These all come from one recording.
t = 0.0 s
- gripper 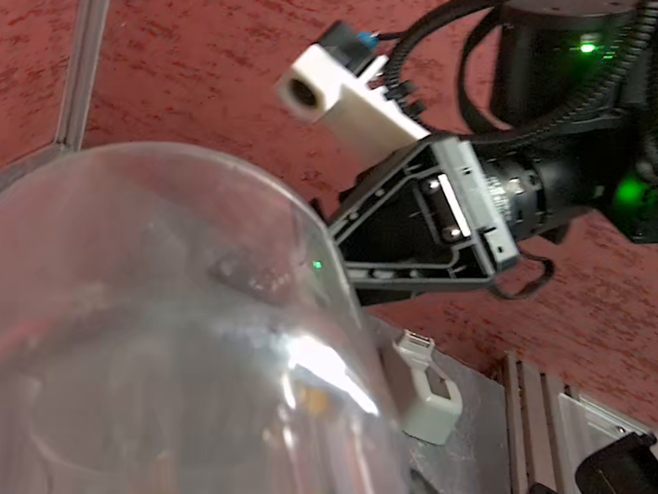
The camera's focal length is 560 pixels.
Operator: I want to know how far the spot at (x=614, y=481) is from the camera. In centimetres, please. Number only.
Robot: 55.8
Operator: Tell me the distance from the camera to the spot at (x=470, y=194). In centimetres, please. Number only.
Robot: 29.5
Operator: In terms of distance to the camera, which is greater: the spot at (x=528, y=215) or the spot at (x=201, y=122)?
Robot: spot at (x=201, y=122)
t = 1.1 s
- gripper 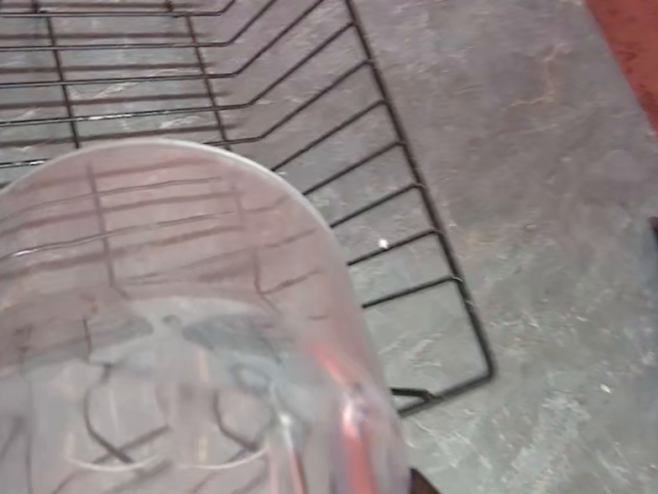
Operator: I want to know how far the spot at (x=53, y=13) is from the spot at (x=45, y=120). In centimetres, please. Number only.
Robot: 8.7
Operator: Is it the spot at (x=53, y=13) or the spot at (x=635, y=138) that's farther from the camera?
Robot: spot at (x=635, y=138)
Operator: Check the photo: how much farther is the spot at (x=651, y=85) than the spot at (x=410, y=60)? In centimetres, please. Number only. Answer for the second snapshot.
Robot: 26.1
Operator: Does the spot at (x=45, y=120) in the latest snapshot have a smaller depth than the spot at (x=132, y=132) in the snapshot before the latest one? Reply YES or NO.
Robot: YES
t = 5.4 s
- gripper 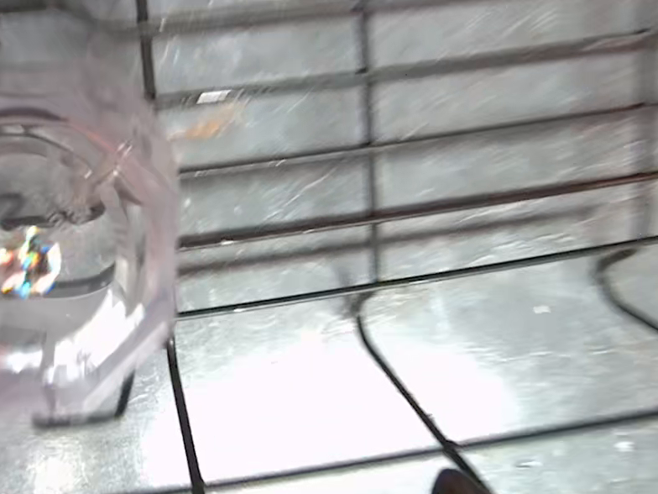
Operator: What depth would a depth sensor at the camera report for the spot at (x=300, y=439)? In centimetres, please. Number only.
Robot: 27.2
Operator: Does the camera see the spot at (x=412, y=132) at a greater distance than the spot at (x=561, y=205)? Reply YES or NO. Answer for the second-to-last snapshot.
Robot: NO
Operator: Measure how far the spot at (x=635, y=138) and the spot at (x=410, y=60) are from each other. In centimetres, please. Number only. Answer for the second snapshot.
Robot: 31.1
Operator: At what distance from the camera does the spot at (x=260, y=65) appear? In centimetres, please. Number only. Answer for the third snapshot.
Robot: 22.2
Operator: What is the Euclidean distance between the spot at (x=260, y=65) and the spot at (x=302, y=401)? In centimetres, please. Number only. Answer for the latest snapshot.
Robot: 13.9
